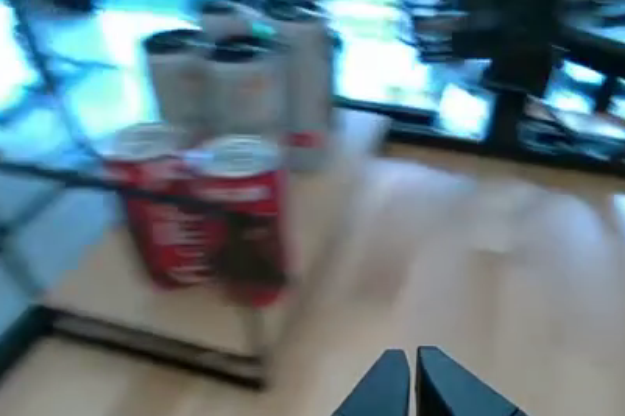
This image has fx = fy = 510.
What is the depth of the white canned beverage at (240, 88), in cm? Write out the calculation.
Real size ≈ 5.9 cm
Opposite edges: (208, 88), (282, 88)
Size in pixels = 282 - 208 = 74 px
Distance from the camera = focal length × real size / size in pixels = 510 × 5.9 / 74 = 40.7 cm
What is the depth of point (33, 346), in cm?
42.7
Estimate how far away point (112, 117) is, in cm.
257.0
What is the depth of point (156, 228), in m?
0.366
